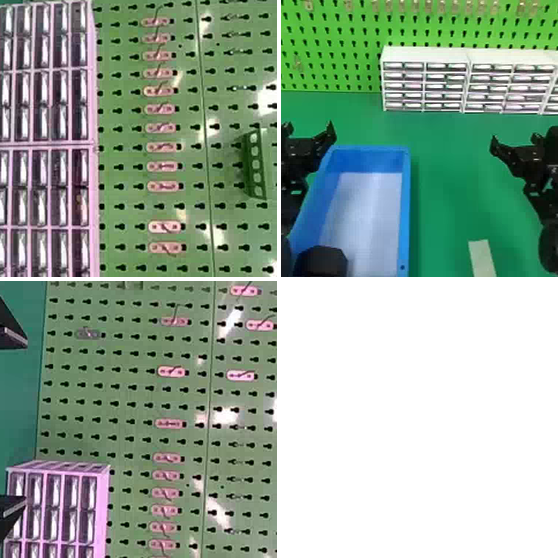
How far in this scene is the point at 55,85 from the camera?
0.54 metres

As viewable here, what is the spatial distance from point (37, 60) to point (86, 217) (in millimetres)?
353

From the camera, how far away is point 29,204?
0.49 metres

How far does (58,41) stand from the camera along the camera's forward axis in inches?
21.75

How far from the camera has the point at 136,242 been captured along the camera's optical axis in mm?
648

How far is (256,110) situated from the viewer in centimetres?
71.7

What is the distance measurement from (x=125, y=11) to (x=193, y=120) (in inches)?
14.18

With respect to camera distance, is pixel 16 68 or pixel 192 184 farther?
pixel 192 184

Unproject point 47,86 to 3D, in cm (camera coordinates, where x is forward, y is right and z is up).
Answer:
(53.2, -19.5, 11.1)

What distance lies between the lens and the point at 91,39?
0.61 meters

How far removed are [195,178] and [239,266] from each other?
0.23m

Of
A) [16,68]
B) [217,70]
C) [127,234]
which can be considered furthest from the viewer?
[217,70]

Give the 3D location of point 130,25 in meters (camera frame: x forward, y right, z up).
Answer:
(0.727, -0.025, 0.314)

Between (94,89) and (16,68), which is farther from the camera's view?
(94,89)

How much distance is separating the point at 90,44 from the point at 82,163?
10.98 inches

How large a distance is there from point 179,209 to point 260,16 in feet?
1.85

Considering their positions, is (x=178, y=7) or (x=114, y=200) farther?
(x=178, y=7)

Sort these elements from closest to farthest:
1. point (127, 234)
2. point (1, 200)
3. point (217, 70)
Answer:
point (1, 200), point (127, 234), point (217, 70)

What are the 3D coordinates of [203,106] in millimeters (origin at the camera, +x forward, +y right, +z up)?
(710, 164, 84)

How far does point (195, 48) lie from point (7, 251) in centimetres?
67.1

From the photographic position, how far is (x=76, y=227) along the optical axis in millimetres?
496

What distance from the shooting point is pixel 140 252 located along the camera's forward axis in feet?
2.12

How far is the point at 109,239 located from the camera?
2.116 ft
